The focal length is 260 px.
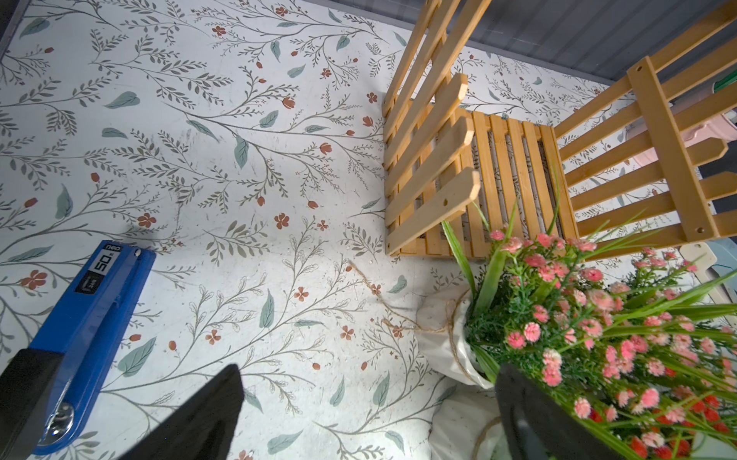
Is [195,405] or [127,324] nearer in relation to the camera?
[195,405]

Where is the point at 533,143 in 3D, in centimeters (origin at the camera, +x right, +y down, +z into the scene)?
(25.9, -12.8, 40.8)

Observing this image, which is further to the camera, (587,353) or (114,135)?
(114,135)

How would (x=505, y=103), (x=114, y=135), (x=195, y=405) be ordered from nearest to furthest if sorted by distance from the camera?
(x=195, y=405) → (x=114, y=135) → (x=505, y=103)

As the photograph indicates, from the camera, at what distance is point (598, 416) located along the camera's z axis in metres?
0.17

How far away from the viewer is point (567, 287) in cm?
17.2

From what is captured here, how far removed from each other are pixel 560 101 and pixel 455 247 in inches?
18.25

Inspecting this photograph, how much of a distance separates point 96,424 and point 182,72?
0.34 m

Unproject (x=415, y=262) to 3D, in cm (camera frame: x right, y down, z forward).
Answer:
(5.8, 3.8, 32.1)

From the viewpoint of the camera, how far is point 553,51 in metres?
0.53

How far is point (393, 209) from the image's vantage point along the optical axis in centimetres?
29.7

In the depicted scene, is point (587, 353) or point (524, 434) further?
point (587, 353)

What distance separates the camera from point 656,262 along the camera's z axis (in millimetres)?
219

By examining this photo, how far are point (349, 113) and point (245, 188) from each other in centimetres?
16.8

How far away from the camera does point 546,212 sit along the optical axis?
374mm

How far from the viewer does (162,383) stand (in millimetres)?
227

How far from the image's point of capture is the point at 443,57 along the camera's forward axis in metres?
0.21

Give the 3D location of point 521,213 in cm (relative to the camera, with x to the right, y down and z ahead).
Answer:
(22.2, -2.3, 37.8)

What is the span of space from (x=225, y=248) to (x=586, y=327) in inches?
11.85

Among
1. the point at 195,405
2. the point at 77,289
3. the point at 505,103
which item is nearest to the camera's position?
the point at 195,405

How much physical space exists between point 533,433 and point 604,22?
2.284 ft

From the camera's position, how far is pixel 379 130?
36.0 cm

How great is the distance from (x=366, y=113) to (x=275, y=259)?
222 mm
